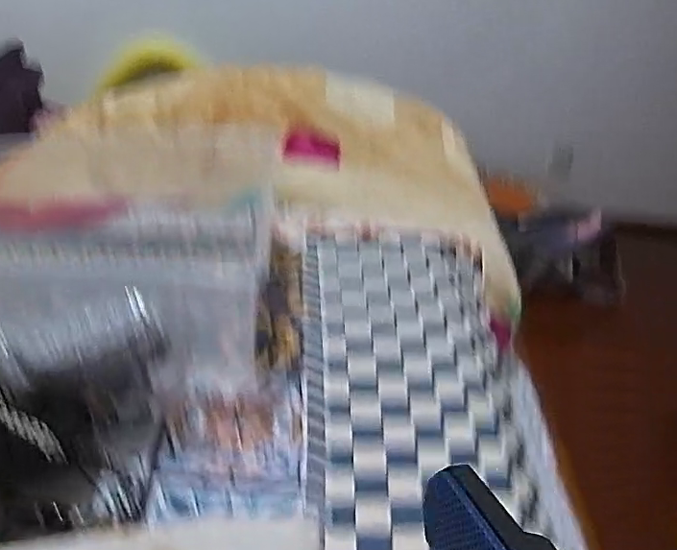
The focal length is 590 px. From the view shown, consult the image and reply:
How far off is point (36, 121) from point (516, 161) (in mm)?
1443

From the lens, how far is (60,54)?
1518mm

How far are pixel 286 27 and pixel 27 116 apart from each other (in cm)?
86.1

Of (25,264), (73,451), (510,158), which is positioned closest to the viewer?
(73,451)

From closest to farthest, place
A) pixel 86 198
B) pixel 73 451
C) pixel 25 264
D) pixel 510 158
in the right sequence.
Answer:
pixel 73 451 → pixel 25 264 → pixel 86 198 → pixel 510 158

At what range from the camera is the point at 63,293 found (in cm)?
24.0

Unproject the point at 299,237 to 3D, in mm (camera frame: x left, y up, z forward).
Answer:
(27, 26, 412)

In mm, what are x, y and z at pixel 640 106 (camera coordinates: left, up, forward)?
(-1063, 564, 1788)

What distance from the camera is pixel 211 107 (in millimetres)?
884

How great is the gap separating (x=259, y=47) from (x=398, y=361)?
1473 millimetres

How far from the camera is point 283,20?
5.128 feet

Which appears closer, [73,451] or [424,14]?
[73,451]

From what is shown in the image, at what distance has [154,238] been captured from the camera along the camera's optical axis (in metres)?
0.391

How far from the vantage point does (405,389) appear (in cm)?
29.8

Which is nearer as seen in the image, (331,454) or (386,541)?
(386,541)

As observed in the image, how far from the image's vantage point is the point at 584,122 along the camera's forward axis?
5.930 feet

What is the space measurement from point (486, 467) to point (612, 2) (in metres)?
1.835

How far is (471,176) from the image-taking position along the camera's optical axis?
900 millimetres

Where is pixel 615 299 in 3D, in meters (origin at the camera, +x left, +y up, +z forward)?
(-0.820, -0.059, 1.604)

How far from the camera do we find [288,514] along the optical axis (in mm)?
231

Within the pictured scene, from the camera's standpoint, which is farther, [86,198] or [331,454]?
[86,198]

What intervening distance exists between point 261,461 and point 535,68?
68.85 inches

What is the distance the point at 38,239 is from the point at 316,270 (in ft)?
0.658
